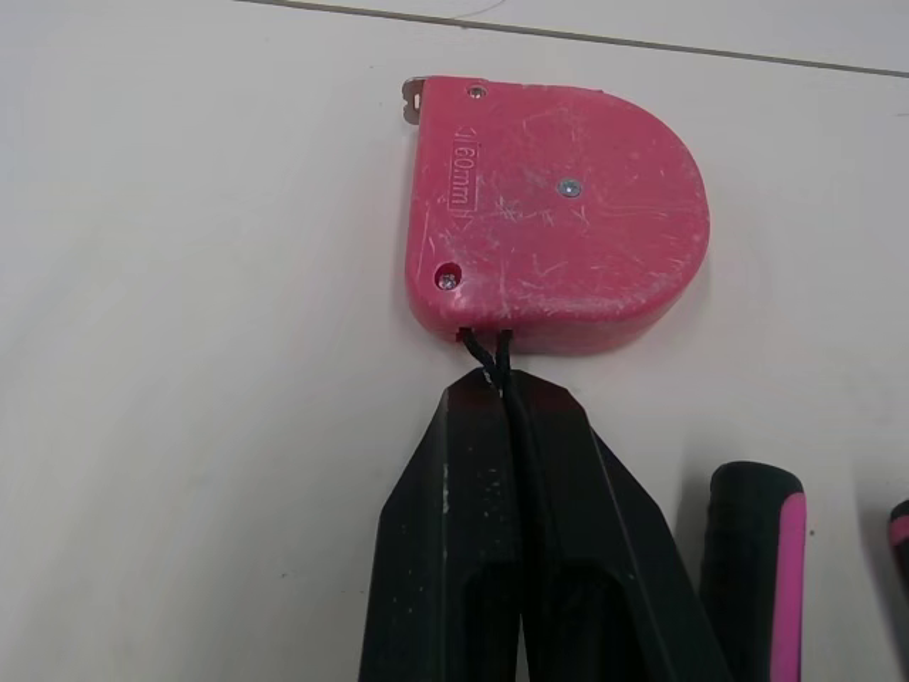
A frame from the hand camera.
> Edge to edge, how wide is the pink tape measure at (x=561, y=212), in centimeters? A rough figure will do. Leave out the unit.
6
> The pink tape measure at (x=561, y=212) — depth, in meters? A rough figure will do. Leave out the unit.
0.10
